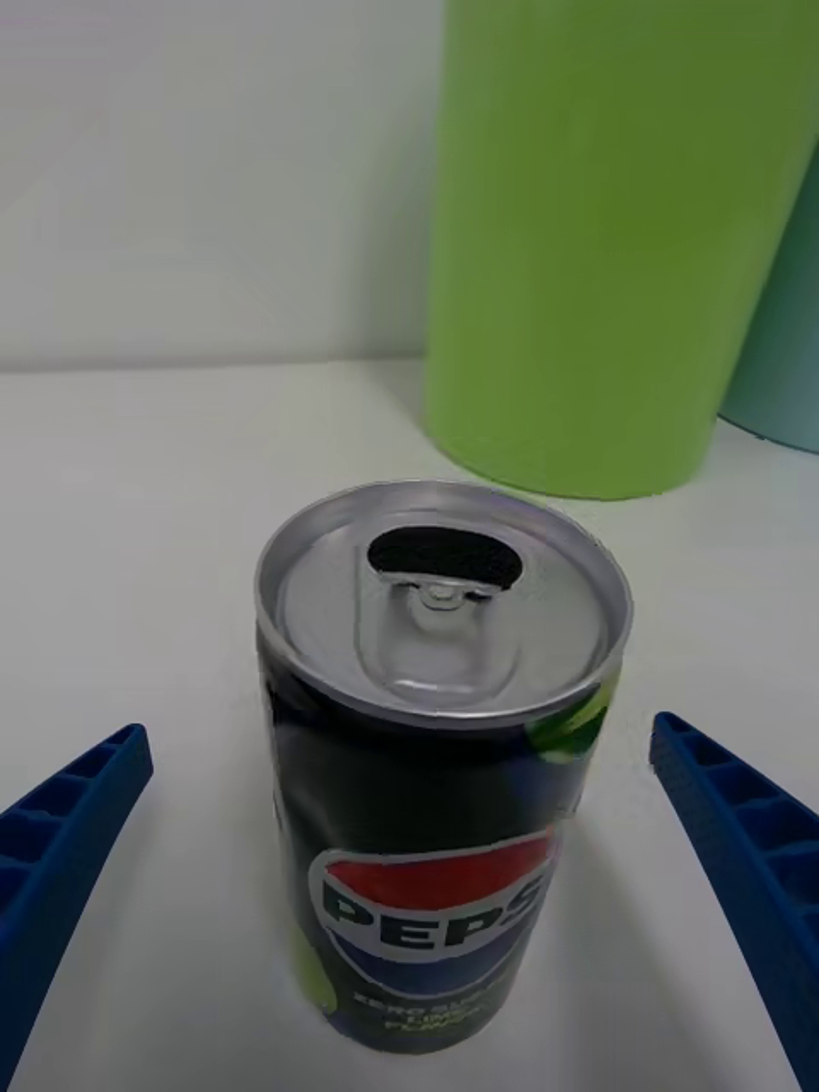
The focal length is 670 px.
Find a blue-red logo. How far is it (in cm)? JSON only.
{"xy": [435, 881], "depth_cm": 9.3}
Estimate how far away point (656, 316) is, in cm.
26.0
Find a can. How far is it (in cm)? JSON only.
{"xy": [427, 819], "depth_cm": 8.5}
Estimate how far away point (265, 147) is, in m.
0.365
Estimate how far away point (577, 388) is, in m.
0.279
